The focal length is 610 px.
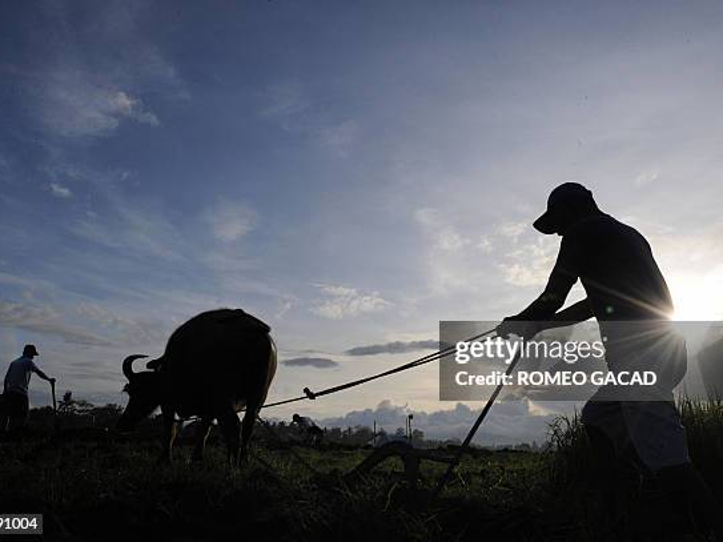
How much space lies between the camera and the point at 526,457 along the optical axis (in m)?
14.1

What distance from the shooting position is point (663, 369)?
3896 mm

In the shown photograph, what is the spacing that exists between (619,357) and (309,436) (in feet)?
57.6

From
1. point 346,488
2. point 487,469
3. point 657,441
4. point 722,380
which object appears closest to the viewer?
point 657,441

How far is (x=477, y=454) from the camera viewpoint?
14.9 metres

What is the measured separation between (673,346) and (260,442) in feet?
37.3

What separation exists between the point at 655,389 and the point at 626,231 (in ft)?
3.48

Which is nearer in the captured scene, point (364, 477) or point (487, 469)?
point (364, 477)

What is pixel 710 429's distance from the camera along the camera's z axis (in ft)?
19.4

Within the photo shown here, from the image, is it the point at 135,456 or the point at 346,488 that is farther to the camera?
the point at 135,456

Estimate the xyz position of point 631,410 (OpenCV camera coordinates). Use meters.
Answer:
(1.69, 0.87, 3.78)

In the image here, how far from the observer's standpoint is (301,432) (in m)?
21.8

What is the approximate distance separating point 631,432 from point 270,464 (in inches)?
168

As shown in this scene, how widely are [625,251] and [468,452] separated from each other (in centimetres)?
1188

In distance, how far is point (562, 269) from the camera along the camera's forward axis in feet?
13.6

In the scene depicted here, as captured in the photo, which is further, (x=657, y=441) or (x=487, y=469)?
(x=487, y=469)

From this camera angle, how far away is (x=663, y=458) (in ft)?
11.7

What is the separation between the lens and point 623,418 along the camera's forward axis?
12.9 feet

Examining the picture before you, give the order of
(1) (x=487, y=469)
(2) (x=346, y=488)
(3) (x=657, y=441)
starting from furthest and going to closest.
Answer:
(1) (x=487, y=469)
(2) (x=346, y=488)
(3) (x=657, y=441)

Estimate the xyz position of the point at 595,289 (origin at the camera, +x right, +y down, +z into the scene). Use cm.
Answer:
(157, 12, 405)

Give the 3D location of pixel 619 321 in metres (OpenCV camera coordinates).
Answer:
(1.69, 0.33, 3.95)

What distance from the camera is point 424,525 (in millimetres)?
3835

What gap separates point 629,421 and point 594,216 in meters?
1.40
